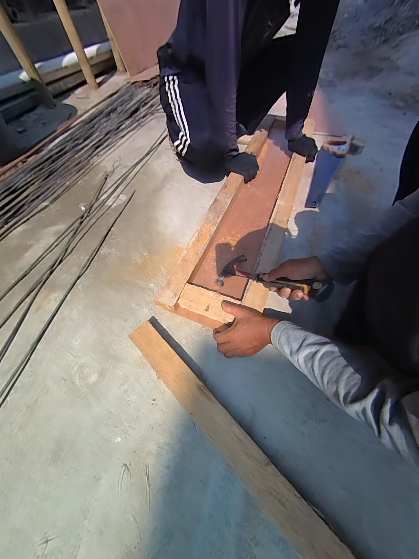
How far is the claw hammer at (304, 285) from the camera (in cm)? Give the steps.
Edges: (222, 268), (333, 287)
Physical size parallel to the image plane ≈ 26.0 cm
Size in pixels = sqrt((333 - 222)^2 + (287 - 268)^2) = 113 px
Focal length ≈ 190 px
Distance from the camera = focal length * physical size / size in pixels = 190 * 26.0 / 113 = 43.7 cm
